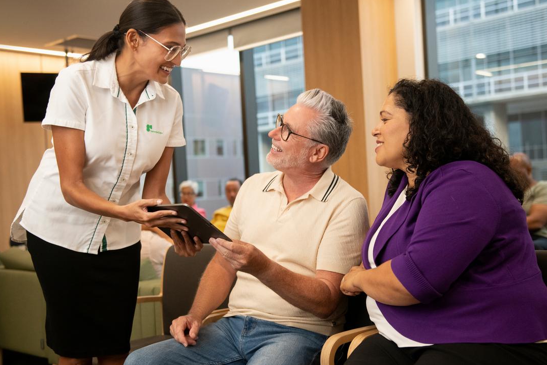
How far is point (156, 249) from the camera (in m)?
3.87
